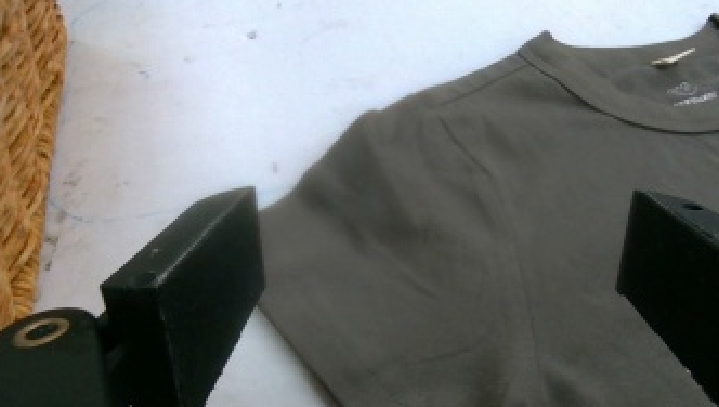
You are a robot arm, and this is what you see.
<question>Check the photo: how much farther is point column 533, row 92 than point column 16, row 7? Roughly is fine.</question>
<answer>Approx. 6 cm</answer>
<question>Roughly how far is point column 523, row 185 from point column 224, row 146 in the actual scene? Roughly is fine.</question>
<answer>Approx. 13 cm</answer>
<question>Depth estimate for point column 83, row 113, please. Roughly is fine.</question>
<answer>Approx. 22 cm</answer>
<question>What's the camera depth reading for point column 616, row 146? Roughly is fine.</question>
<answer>Approx. 20 cm</answer>
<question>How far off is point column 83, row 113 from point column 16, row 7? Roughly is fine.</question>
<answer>Approx. 6 cm</answer>
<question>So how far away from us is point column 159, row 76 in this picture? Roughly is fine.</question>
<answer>Approx. 24 cm</answer>
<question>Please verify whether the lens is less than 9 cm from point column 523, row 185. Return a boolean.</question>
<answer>False</answer>
